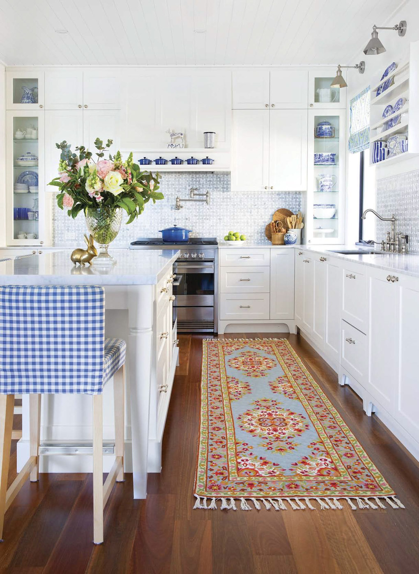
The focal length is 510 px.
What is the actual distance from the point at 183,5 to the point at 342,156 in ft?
7.39

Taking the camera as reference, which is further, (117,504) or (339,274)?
(339,274)

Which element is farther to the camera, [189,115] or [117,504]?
[189,115]

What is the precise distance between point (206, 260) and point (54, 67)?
248cm

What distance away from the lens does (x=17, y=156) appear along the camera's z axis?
525 cm

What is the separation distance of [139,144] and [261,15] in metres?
1.79

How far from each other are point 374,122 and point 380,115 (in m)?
0.07

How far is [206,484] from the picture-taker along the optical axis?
2092 millimetres

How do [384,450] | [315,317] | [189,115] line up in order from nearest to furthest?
[384,450], [315,317], [189,115]

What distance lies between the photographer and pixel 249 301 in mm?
5168

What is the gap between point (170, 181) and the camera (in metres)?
5.63

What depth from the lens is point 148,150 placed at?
5148mm

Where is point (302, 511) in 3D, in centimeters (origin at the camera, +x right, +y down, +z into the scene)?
(35, 83, 189)

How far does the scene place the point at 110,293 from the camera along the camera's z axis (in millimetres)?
1997

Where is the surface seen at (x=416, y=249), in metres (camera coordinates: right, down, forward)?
(1.44, -0.26, 3.55)

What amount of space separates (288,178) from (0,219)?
295 cm

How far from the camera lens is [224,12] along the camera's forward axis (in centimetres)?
383

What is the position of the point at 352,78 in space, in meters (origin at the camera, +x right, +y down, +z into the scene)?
(1.39, -2.03, 4.99)

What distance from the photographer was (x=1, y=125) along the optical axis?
201 inches

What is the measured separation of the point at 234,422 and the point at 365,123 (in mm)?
3103

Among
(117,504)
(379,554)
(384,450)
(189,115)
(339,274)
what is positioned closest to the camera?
(379,554)

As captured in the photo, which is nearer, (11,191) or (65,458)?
(65,458)

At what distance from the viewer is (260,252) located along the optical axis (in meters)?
5.10
